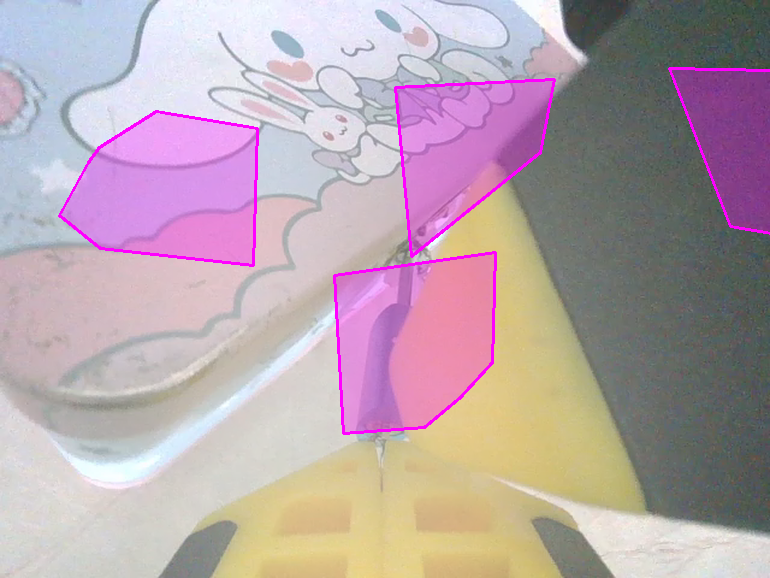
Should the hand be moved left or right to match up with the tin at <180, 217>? left
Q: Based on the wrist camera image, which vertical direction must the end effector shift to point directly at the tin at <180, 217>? up
